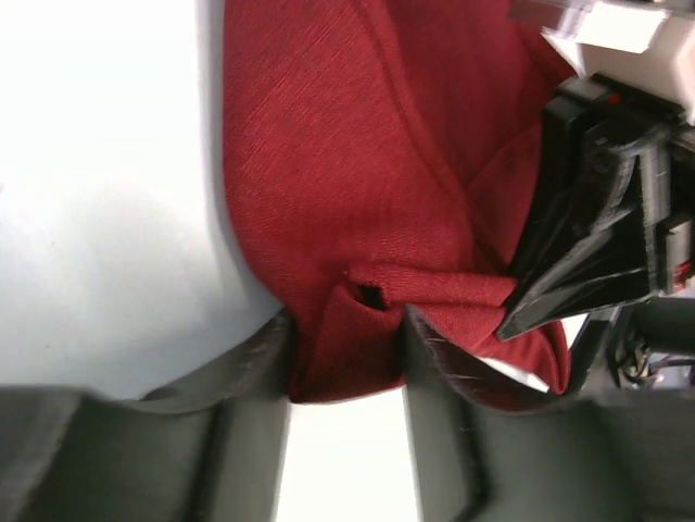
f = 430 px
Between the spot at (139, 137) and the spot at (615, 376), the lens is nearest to the spot at (139, 137).
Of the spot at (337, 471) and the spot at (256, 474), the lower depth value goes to the spot at (256, 474).
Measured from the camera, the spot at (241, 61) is 5.1 in away.
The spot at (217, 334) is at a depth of 5.4 in.
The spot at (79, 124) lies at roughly 4.3 in from the camera.
